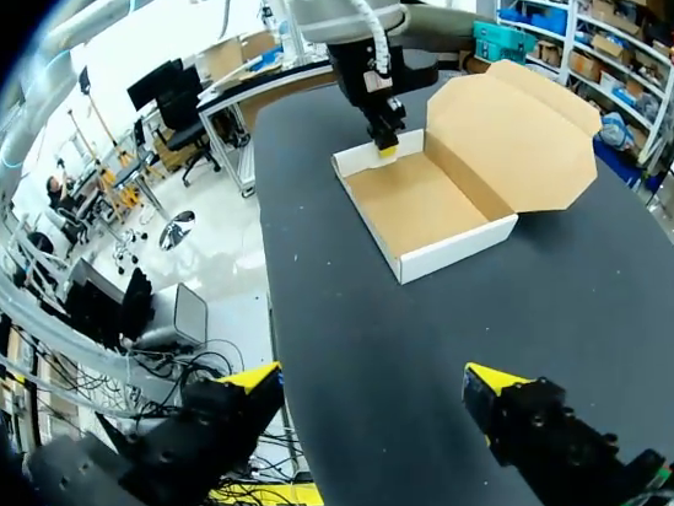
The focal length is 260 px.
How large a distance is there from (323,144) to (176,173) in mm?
2740

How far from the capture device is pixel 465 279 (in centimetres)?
23.5

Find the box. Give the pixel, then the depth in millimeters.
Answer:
(421, 206), 301 millimeters

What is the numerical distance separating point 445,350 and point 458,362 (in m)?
0.02

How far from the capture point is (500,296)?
0.705 ft

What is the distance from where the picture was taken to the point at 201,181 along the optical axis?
81.63 inches

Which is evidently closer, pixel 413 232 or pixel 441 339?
pixel 441 339

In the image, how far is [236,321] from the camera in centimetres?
101.8

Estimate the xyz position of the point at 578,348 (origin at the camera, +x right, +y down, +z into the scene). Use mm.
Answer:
(238, 93, 158)

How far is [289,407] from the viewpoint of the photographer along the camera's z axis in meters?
0.20

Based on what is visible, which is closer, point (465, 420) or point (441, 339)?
point (465, 420)

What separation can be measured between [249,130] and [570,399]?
72.59 inches

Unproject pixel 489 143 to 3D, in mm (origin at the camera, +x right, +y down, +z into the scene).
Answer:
(181, -140, 256)

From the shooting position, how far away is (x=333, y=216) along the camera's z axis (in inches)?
12.61

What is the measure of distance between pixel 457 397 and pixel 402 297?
4.23 inches

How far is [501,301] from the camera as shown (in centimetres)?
21.2

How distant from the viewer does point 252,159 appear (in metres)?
1.77

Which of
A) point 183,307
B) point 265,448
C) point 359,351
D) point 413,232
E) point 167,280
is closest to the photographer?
point 359,351
